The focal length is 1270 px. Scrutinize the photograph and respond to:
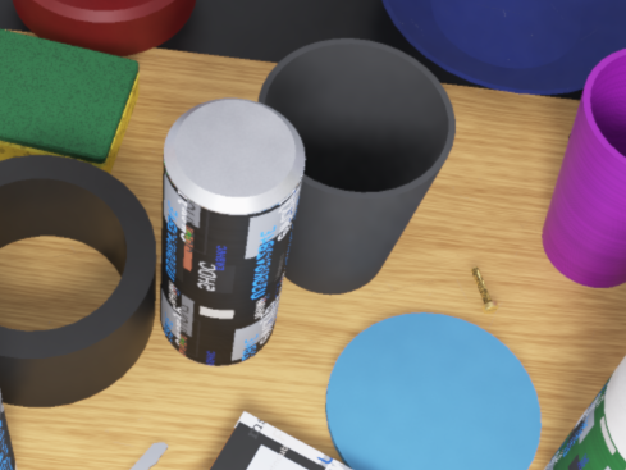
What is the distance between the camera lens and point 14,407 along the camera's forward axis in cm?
55.0

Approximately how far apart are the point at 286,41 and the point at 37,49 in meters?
0.13

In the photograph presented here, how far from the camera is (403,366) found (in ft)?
1.90

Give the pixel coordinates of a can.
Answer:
(227, 227)

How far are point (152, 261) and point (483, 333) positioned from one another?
160mm

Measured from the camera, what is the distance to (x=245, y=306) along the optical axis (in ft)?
1.72

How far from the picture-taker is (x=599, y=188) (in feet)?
1.80

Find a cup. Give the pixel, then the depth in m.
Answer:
(612, 191), 0.544 m

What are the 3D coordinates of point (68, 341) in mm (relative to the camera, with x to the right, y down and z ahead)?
(-100, 44, 517)

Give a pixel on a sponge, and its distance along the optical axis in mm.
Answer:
(24, 97), 607 mm

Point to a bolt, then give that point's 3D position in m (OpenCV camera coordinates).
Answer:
[484,292], at (0.081, 0.027, 0.603)

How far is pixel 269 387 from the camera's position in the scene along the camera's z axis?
569mm

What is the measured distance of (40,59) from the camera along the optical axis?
2.037ft

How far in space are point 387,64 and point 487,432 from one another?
0.17m

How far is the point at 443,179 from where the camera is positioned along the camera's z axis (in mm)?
642

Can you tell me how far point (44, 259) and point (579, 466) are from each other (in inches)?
10.26

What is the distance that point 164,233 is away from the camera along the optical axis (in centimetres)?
50.6

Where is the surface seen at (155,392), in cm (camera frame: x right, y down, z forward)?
(-7.0, 7.0, 56.1)
